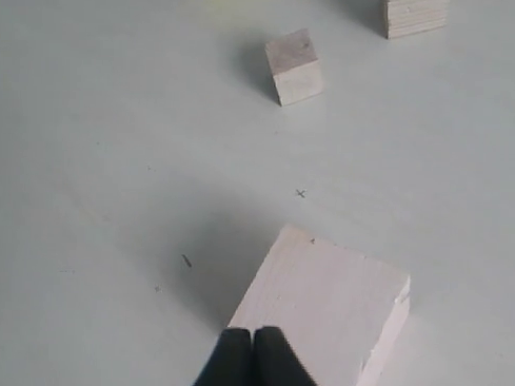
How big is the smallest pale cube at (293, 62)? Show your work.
Actual size ≈ 5.3 cm
Endpoints: (286, 36), (304, 98)
Size in the image = √((304 - 286)² + (98 - 36)²) = 65 px
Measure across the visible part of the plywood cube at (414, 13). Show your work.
Actual size ≈ 5.3 cm
Endpoints: (384, 13), (447, 13)
Size in the image = 447 - 384 = 63 px
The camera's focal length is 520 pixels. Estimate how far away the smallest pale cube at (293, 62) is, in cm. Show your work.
Depth = focal length × actual size / size in the image = 520 × 5.3 / 65 = 42.4 cm
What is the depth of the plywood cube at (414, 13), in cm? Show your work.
Depth = focal length × actual size / size in the image = 520 × 5.3 / 63 = 43.7 cm
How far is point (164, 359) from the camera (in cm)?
38.5
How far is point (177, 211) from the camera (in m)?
0.44
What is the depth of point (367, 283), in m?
0.29
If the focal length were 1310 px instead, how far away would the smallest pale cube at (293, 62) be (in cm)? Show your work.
Depth = focal length × actual size / size in the image = 1310 × 5.3 / 65 = 106.8 cm
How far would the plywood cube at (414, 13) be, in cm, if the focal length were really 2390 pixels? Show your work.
Depth = focal length × actual size / size in the image = 2390 × 5.3 / 63 = 201.1 cm
